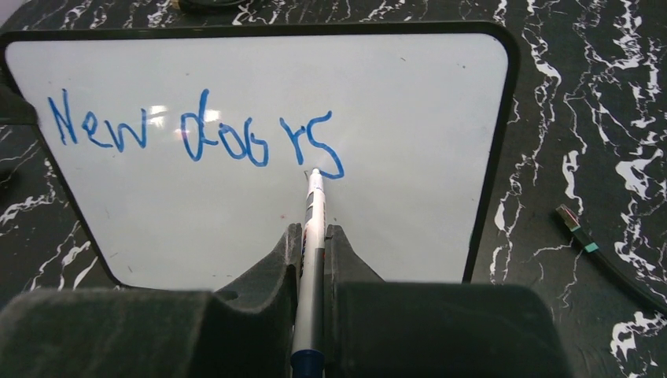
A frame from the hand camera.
How far back is the point at (443, 221) relative to the point at (494, 113), as seen by the camera? A rough figure will do. Spell it out. Answer: thirty-nine millimetres
Compare the depth of the point at (264, 230) and the point at (553, 191). Which is farther? Answer: the point at (553, 191)
What's the distance to the point at (564, 176) from the camera position? A rough figure will do. Spell it out. Answer: three hundred twenty millimetres
